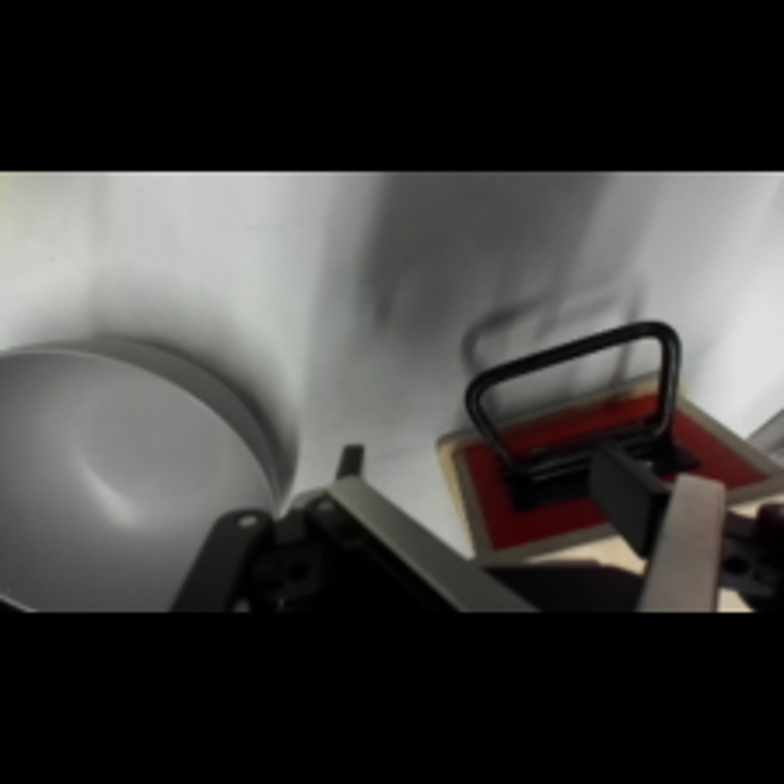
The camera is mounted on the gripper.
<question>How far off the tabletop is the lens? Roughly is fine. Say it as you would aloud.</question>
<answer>Twenty-four centimetres.</answer>
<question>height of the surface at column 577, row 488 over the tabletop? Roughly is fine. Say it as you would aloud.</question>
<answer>Seven centimetres.</answer>
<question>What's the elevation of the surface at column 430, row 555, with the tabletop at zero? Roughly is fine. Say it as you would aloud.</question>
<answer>Eighteen centimetres.</answer>
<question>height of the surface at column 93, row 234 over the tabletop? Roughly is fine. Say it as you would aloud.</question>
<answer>Zero centimetres.</answer>
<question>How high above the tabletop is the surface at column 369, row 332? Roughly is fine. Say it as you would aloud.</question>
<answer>Zero centimetres.</answer>
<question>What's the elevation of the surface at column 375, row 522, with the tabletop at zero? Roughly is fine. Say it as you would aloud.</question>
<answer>Sixteen centimetres.</answer>
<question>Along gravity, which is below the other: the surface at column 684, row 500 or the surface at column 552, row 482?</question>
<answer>The surface at column 552, row 482.</answer>
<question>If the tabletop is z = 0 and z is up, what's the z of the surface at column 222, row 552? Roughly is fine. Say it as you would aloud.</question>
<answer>Seventeen centimetres.</answer>
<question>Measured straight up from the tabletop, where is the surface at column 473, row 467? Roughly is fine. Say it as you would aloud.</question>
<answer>Three centimetres.</answer>
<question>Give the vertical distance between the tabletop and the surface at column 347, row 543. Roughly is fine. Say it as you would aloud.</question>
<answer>Seventeen centimetres.</answer>
